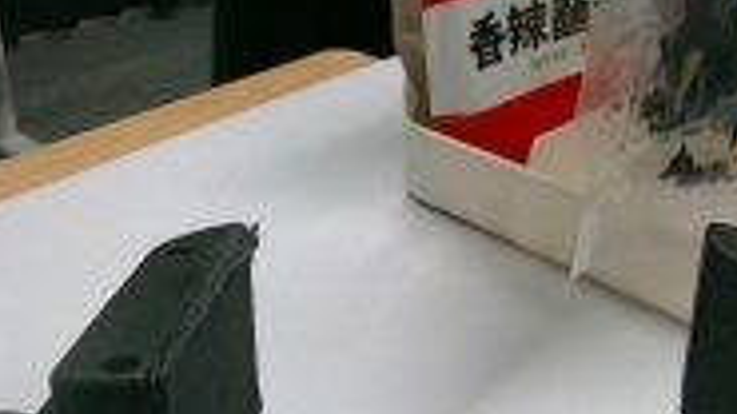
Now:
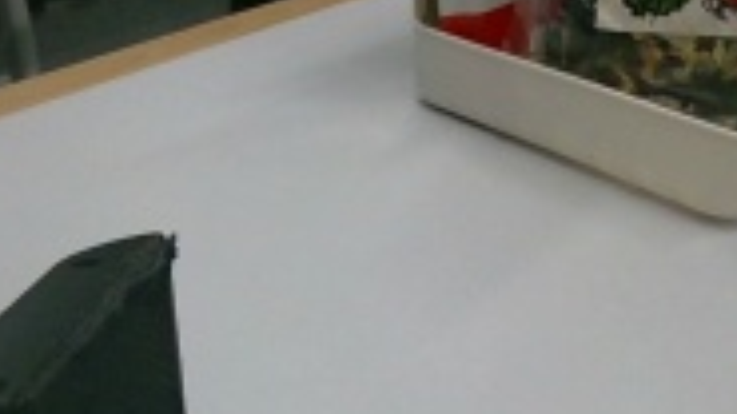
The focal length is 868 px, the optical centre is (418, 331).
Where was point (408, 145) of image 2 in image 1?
[398, 245]
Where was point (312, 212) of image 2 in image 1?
[300, 326]
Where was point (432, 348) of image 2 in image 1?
out of view
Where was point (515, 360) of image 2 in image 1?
out of view
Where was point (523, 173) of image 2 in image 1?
[517, 278]
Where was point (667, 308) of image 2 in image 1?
out of view
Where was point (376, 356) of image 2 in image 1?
out of view
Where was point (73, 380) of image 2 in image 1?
on the gripper
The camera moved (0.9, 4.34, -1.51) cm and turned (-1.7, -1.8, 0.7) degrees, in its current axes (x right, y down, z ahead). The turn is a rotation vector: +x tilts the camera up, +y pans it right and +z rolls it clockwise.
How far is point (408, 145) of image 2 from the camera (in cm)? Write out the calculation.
In image 1: (398, 245)
Lens distortion: small
Without the rotation = (398, 245) rotated by (1.7, 1.8, -0.7) degrees = (424, 219)
Shift in y = 219 − 145 = 74 px
Pixels from centre = 219 − 331 = -112 px
Depth = (focal length × move down − pixels from centre × move ahead) ÷ shift = (868 × 4.34 − (-112) × (-1.51)) ÷ 74 = (3767.12 − 169.12) ÷ 74 = 3598 ÷ 74 = 48.6 cm
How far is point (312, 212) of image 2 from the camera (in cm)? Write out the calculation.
In image 1: (300, 326)
Lens distortion: small
Without the rotation = (300, 326) rotated by (1.7, 1.8, -0.7) degrees = (327, 302)
Shift in y = 302 − 212 = 90 px
Pixels from centre = 302 − 331 = -29 px
Depth = (focal length × move down − pixels from centre × move ahead) ÷ shift = (868 × 4.34 − (-29) × (-1.51)) ÷ 90 = (3767.12 − 43.79) ÷ 90 = 3723.33 ÷ 90 = 41.4 cm
